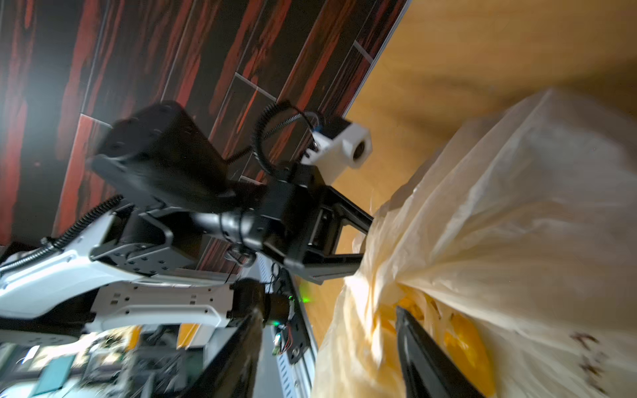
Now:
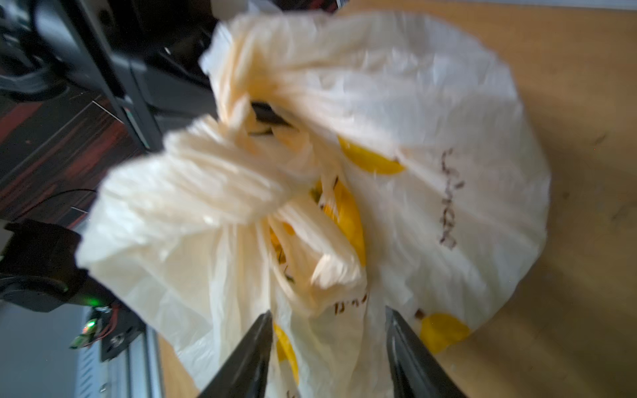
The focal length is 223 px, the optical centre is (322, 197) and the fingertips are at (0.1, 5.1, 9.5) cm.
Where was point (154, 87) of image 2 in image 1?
[310, 273]
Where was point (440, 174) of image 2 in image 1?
[572, 346]
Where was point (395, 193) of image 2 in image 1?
[520, 342]
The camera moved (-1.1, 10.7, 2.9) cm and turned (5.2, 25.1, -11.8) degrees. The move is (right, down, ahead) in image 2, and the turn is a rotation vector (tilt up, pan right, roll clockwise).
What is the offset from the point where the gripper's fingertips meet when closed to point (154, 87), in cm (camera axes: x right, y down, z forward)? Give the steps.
In image 1: (310, 273)
Lens distortion: small, but non-square pixels can throw off triangulation
Depth by eye ≈ 11.1 cm
Right of the camera ≈ -8.4 cm
Down from the camera ≈ -5.1 cm
From the fingertips = (right, down, depth) - fingertips = (-8.4, -5.1, 11.1) - (0.1, 5.1, 9.5) = (-8.5, -10.2, 1.6) cm
Is that point where the fingertips would close? no
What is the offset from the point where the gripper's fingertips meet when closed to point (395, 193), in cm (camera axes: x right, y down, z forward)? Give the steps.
In image 1: (520, 342)
Lens distortion: small
Without the rotation = (520, 342) rotated by (-5.2, -25.1, 11.8) degrees = (367, 361)
Shift in y = 361 - 193 = 168 px
Pixels from centre = 361 - 197 = 164 px
Depth = (focal length * move down - pixels from centre * move ahead) / shift = (223 * 10.7 - 164 * 2.9) / 168 = (2386.1 - 475.6) / 168 = 1910.5 / 168 = 11.4 cm
Right of the camera = (x - centre x) * depth / focal length = (395 - 322) * 11.4 / 223 = 3.7 cm
Down from the camera = (y - centre y) * depth / focal length = (193 - 197) * 11.4 / 223 = -0.2 cm
From the fingertips = (right, down, depth) - fingertips = (3.7, -0.2, 11.4) - (0.1, 5.1, 9.5) = (3.6, -5.3, 1.9) cm
Is that point where the fingertips would close? no
